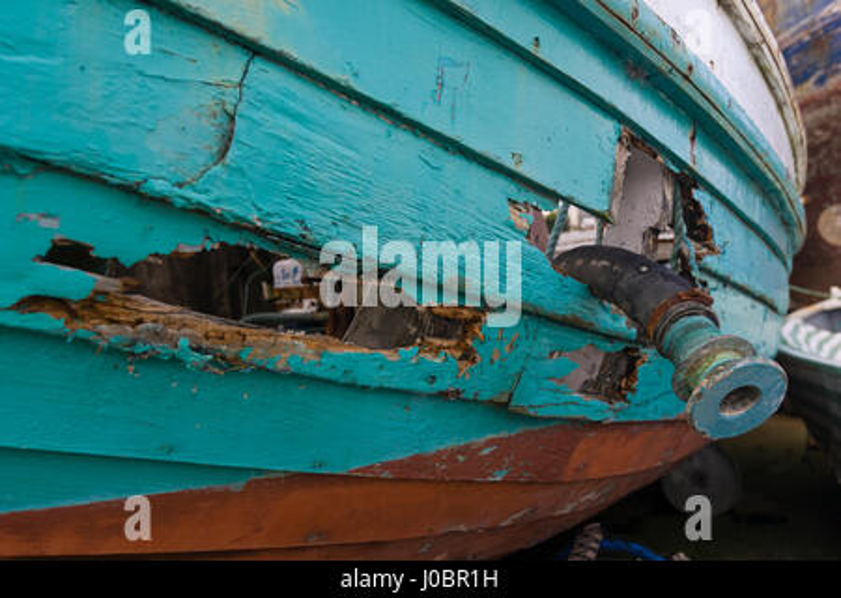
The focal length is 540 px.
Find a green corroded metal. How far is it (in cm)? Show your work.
Pixel: (722, 378)
Endpoints: (669, 327), (765, 419)
Size in the image = √((765 - 669)² + (419 - 327)²) = 133 px
Actual size ≈ 18.4 cm
Distance from the camera = focal length · actual size / size in the image = 540 · 18.4 / 133 = 74.7 cm
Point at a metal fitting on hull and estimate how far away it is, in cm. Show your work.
Pixel: (684, 339)
Endpoints: (578, 247), (767, 417)
Size in the image = √((767 - 578)² + (417 - 247)²) = 254 px
Actual size ≈ 37.2 cm
Distance from the camera = focal length · actual size / size in the image = 540 · 37.2 / 254 = 79.1 cm
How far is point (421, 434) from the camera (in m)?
0.900
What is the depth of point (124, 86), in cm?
61.8
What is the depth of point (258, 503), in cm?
82.9
